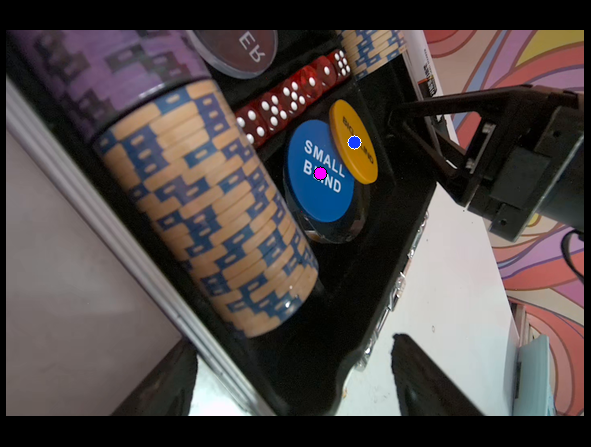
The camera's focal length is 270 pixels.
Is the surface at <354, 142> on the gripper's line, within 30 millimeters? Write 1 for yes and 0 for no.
0
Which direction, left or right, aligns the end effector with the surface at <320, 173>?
Right.
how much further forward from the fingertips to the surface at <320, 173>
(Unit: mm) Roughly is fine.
63 millimeters.
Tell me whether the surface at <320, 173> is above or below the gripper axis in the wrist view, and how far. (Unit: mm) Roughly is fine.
39 millimeters up.
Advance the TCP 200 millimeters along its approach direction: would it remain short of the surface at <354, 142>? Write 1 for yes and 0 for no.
0
